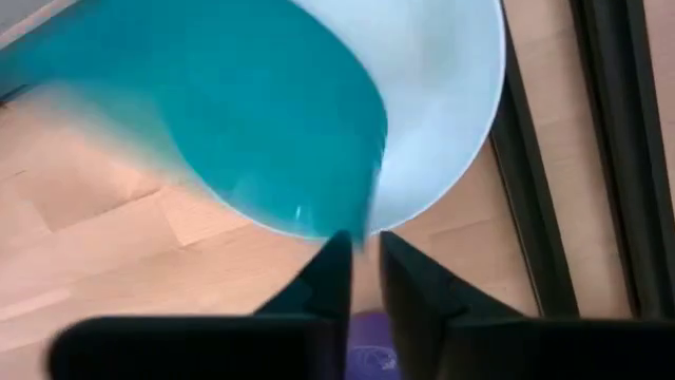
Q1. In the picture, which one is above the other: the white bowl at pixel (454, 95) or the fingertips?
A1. the white bowl at pixel (454, 95)

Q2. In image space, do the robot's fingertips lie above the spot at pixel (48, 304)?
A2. yes

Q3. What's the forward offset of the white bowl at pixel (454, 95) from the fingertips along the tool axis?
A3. 8.1 cm

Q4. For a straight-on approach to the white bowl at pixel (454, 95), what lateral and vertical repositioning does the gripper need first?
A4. 4.8 cm right, then 4.0 cm up

